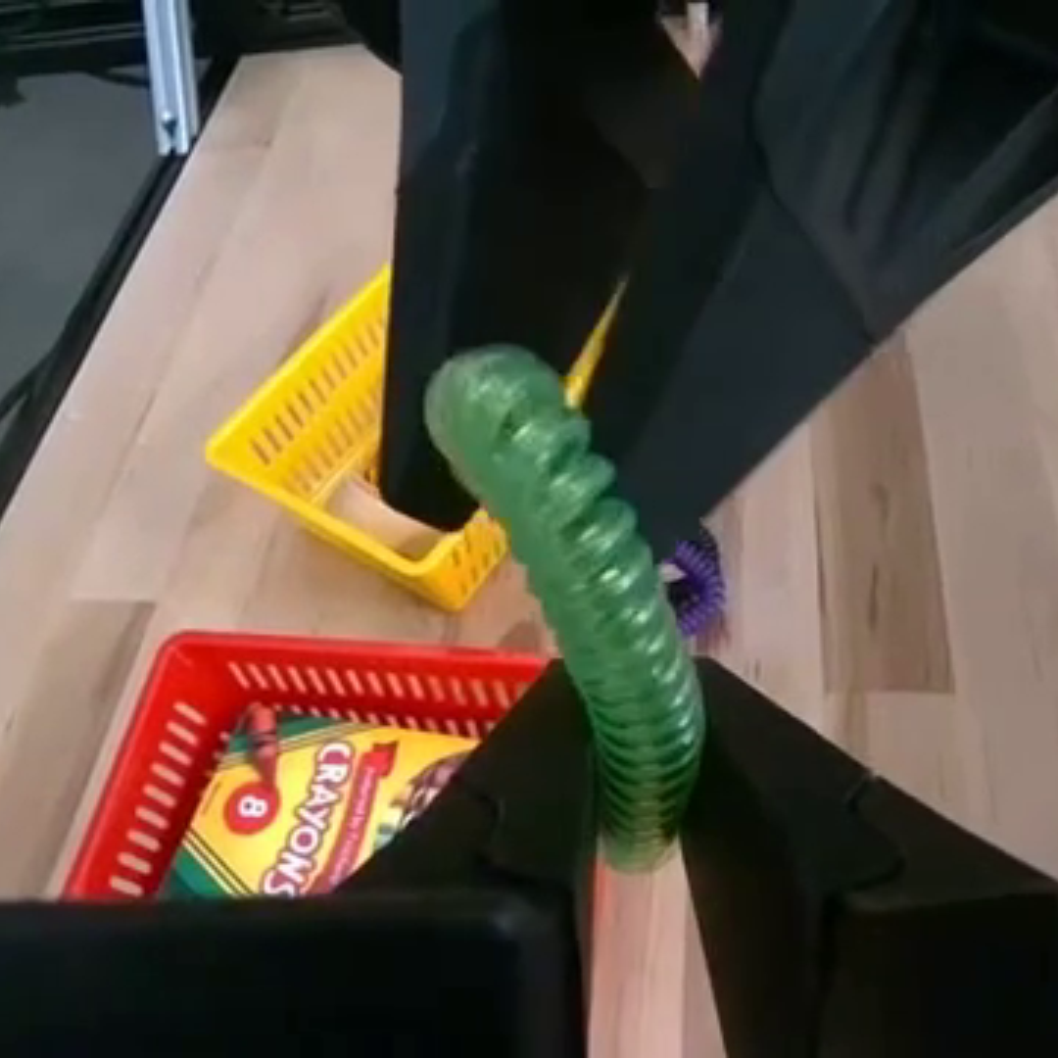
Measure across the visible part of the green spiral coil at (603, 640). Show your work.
Real size ≈ 4.7 cm
Endpoints: (481, 350), (679, 822)
Apparent size = √((679 - 481)² + (822 - 350)²) = 512 px
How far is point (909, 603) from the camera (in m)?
0.346
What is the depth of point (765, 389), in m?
0.092
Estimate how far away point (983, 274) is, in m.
0.431
